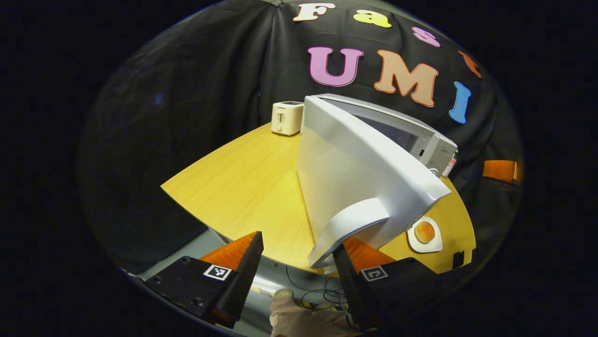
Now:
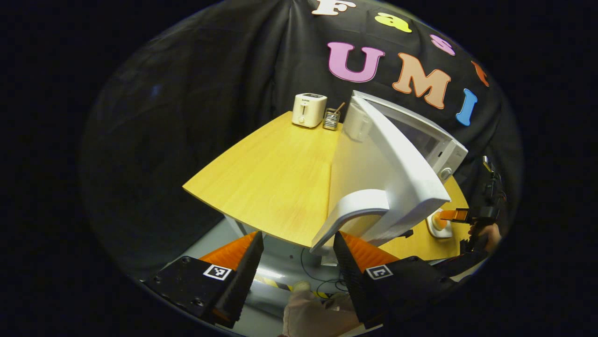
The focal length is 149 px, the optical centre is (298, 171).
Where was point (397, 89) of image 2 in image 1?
[379, 89]
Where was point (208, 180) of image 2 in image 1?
[180, 183]
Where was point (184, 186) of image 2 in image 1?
[162, 186]
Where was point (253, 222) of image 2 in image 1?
[205, 219]
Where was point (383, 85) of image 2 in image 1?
[364, 86]
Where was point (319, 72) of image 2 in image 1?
[301, 80]
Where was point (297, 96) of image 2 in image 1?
[274, 104]
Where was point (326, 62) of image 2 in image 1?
[308, 68]
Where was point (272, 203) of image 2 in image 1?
[224, 204]
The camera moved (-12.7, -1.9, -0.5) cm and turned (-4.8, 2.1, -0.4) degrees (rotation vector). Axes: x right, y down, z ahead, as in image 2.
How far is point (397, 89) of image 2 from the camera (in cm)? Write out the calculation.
In image 1: (379, 89)
Lens distortion: too large to triangulate
Depth by eye ~ 55.4 cm
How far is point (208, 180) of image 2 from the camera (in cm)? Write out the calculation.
In image 1: (180, 183)
Lens distortion: too large to triangulate
Depth by eye ~ 33.2 cm
